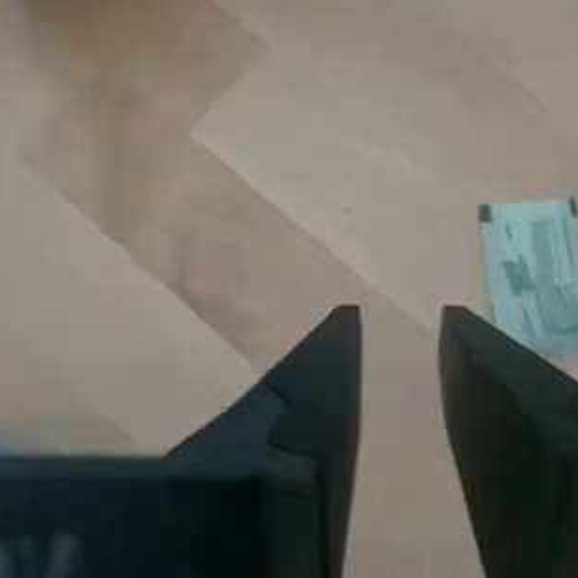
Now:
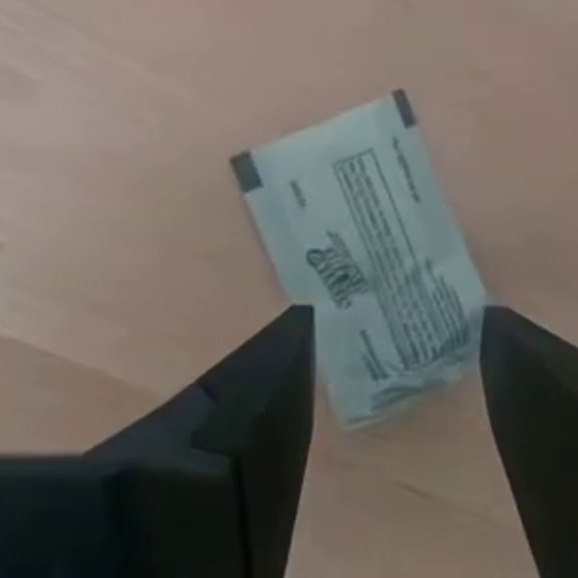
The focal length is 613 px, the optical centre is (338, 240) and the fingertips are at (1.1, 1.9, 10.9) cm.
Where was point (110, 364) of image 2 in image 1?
[388, 291]
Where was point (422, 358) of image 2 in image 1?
[555, 331]
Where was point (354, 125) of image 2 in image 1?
[546, 207]
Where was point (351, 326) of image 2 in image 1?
[518, 305]
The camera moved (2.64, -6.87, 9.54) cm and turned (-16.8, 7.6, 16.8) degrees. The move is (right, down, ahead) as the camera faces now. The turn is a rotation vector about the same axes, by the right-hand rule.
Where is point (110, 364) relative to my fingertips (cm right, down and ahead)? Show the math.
Same point in image 1: (388, 291)
Lens distortion: small
With the camera's turn undone = (388, 291) rotated by (16.8, -7.6, -16.8) degrees = (293, 107)
Disparity in y = 107 - 364 = -257 px
Pixels from centre = 107 - 240 = -133 px
Depth = (focal length * move down - pixels from centre * move ahead) / disparity = (613 * (-6.87) - (-133) * 9.54) / (-257) = (-4211.31 - (-1268.82)) / (-257) = -2942.49 / (-257) = 11.4 cm
Right of the camera = (x - centre x) * depth / focal length = (110 - 338) * 11.4 / 613 = -4.2 cm
Down from the camera = (y - centre y) * depth / focal length = (364 - 240) * 11.4 / 613 = 2.3 cm
Offset = (right, down, depth) - fingertips = (-4.2, 2.3, 11.4) - (1.1, 1.9, 10.9) = (-5.3, 0.4, 0.5) cm
If I closed now, would that point be between the fingertips? no
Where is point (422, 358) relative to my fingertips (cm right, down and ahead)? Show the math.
Same point in image 1: (555, 331)
Lens distortion: small
With the camera's turn undone = (555, 331) rotated by (16.8, -7.6, -16.8) degrees = (460, 99)
Disparity in y = 99 - 358 = -259 px
Pixels from centre = 99 - 240 = -141 px
Depth = (focal length * move down - pixels from centre * move ahead) / disparity = (613 * (-6.87) - (-141) * 9.54) / (-259) = (-4211.31 - (-1345.14)) / (-259) = -2866.17 / (-259) = 11.1 cm
Right of the camera = (x - centre x) * depth / focal length = (422 - 338) * 11.1 / 613 = 1.5 cm
Down from the camera = (y - centre y) * depth / focal length = (358 - 240) * 11.1 / 613 = 2.1 cm
Offset = (right, down, depth) - fingertips = (1.5, 2.1, 11.1) - (1.1, 1.9, 10.9) = (0.4, 0.2, 0.2) cm
If I closed now, would that point be between the fingertips? yes
